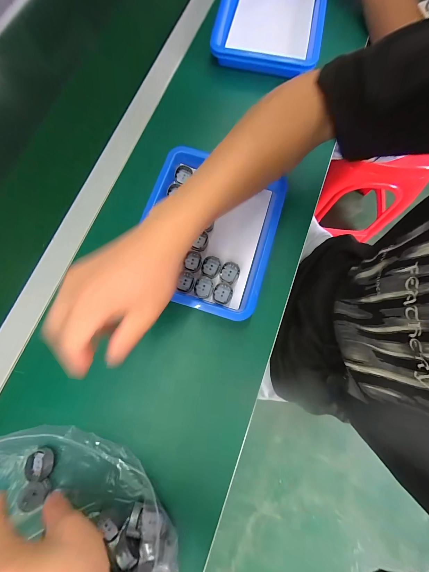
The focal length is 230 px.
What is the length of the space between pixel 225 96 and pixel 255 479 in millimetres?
1242

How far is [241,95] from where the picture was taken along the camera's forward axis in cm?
45.6

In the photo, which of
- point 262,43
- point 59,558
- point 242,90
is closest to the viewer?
point 59,558

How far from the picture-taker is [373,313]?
271 millimetres

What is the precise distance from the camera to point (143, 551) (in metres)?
0.235

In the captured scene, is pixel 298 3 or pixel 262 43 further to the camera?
pixel 262 43

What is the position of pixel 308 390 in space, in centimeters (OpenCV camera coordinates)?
(15.1, 16.9, 37.6)

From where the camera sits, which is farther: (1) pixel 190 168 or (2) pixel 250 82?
(2) pixel 250 82

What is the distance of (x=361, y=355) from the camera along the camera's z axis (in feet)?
0.850

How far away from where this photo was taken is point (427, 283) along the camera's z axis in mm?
198

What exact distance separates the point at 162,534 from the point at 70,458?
0.422ft

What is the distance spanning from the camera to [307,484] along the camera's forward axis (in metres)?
0.914

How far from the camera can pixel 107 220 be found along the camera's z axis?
2.235 feet

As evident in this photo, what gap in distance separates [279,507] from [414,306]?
109.4 centimetres

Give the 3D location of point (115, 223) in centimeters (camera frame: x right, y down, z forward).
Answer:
(-29.6, -18.6, 69.6)

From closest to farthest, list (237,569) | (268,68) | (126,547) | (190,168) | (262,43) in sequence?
1. (126,547)
2. (190,168)
3. (268,68)
4. (262,43)
5. (237,569)

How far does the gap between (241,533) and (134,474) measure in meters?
0.951

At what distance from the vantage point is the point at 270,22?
50.9 centimetres

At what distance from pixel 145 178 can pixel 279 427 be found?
1.037 metres

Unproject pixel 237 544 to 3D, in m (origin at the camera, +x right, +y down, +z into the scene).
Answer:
(0.084, 0.946, 0.853)

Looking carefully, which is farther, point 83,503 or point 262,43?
point 262,43

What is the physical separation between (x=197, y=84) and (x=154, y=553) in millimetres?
690

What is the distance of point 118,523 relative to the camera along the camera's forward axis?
0.250m
